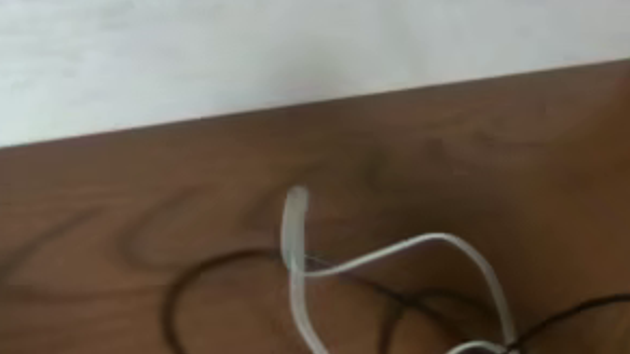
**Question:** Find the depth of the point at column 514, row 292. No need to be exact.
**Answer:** 25in.

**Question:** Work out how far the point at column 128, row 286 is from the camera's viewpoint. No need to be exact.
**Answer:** 19in.

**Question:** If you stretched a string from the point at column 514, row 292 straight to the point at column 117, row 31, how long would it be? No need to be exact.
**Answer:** 16in.

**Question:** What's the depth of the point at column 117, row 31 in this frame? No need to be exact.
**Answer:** 19in.

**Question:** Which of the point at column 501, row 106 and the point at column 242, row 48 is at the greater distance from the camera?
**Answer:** The point at column 501, row 106.

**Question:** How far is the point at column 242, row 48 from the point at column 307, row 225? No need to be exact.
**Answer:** 6in.

